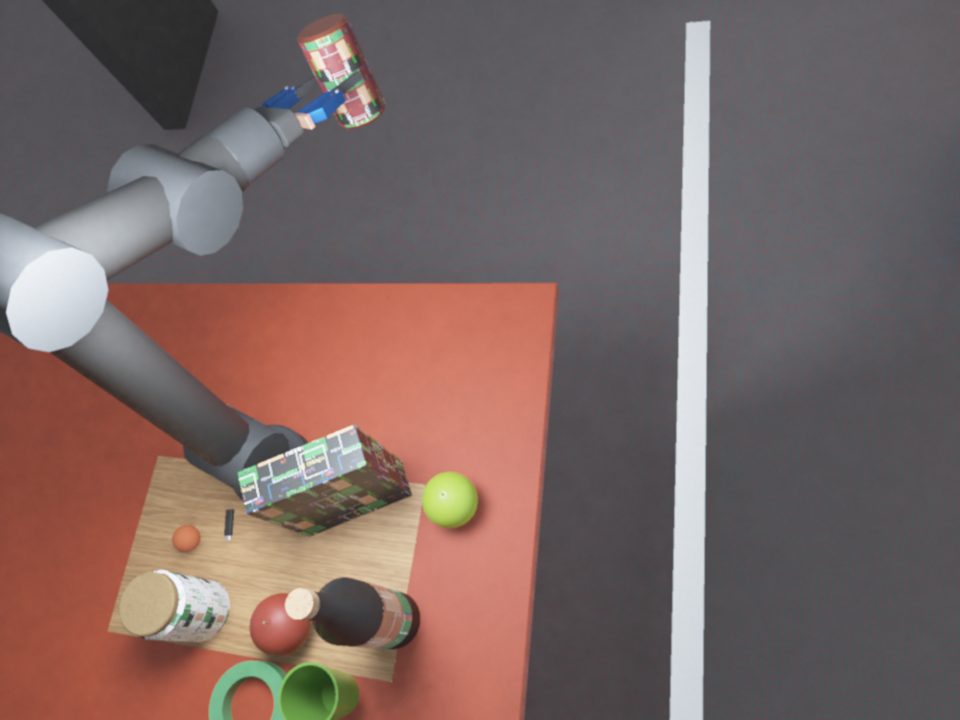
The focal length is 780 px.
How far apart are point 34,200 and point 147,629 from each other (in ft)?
7.50

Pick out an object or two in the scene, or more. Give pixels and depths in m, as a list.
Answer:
- bottle [357,614]: 0.874 m
- box [325,483]: 0.967 m

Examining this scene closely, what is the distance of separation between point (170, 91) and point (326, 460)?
2123 mm

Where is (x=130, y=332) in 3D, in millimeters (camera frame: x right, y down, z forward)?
(-355, -28, 795)

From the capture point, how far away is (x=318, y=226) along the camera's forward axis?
95.92 inches

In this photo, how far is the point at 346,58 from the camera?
0.94 meters

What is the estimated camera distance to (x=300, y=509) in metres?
1.02

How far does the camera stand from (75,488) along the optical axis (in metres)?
1.26

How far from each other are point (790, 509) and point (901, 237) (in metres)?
0.77

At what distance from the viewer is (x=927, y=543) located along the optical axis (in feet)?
5.72

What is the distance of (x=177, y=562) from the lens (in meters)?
1.17

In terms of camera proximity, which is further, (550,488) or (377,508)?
(550,488)

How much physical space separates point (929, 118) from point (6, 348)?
2.27 meters

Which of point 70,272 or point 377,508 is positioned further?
point 377,508

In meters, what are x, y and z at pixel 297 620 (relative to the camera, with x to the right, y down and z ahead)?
(-0.243, 0.346, 1.040)

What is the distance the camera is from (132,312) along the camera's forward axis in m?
1.36

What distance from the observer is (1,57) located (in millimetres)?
3078

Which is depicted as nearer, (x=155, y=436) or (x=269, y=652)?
(x=269, y=652)
